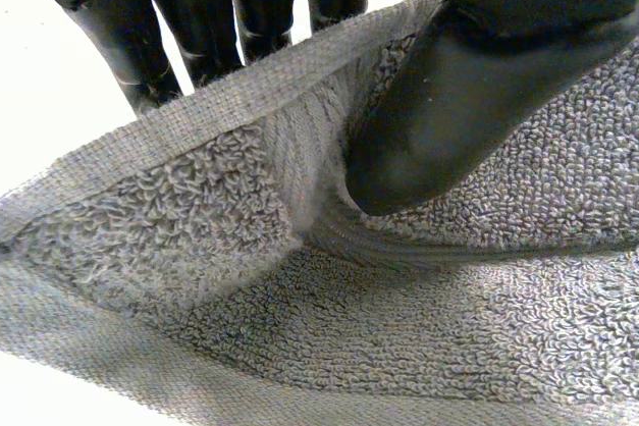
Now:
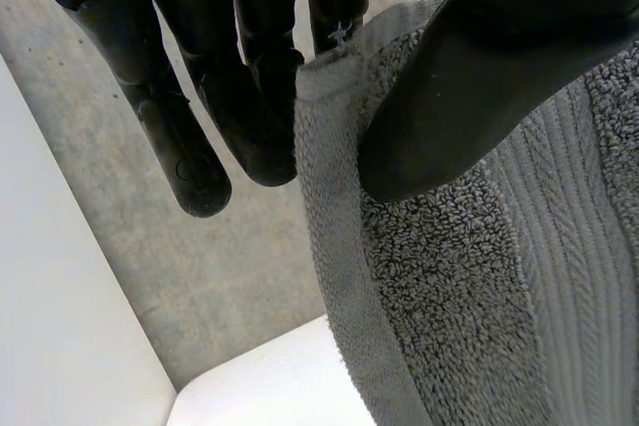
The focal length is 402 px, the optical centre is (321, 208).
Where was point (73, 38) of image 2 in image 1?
out of view
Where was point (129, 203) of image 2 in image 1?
out of view
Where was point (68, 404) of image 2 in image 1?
out of view
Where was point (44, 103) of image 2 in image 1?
out of view
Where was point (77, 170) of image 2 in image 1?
out of view
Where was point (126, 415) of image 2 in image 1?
out of view
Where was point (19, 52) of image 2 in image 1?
out of view
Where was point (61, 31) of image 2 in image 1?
out of view
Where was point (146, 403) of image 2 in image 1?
out of view
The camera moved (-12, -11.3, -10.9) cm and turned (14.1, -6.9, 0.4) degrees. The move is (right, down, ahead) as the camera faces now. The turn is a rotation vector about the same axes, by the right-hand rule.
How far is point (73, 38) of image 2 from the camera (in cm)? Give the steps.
Match in image 1: out of view, so can't triangulate
Depth ≈ 60.3 cm
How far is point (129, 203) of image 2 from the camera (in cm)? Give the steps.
Match in image 1: out of view, so can't triangulate
Depth ≈ 63.3 cm
